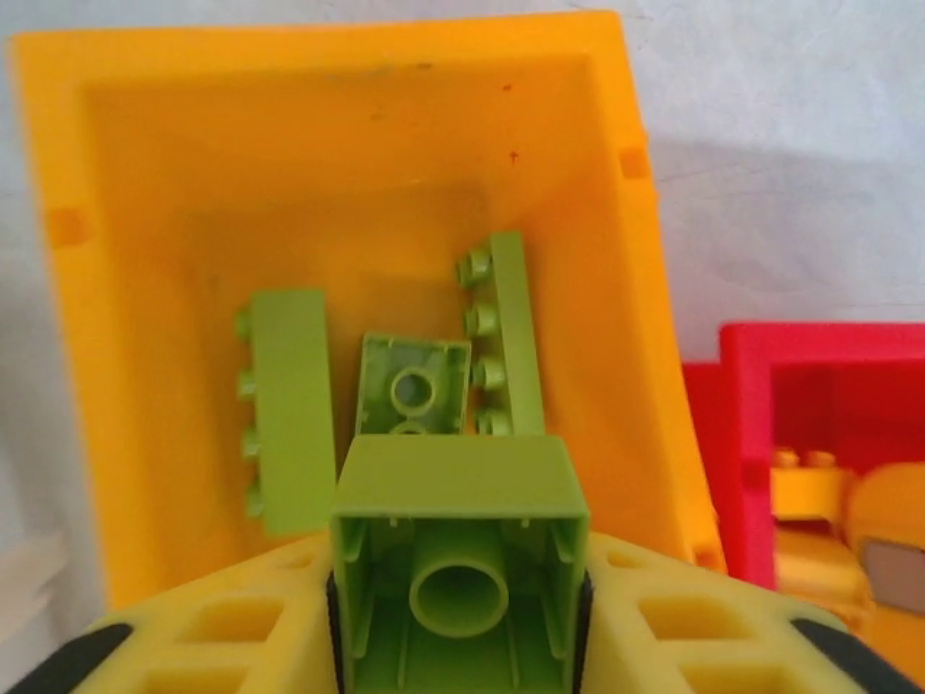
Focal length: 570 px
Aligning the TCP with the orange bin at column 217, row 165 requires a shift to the left.
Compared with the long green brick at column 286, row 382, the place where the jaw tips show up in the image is lower.
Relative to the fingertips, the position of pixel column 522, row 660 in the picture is lower.
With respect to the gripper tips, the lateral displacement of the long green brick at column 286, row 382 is 44 mm to the left.
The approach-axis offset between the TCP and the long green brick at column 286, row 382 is 61 mm.
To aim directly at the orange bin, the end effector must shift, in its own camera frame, up.
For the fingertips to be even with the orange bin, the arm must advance 73 mm.
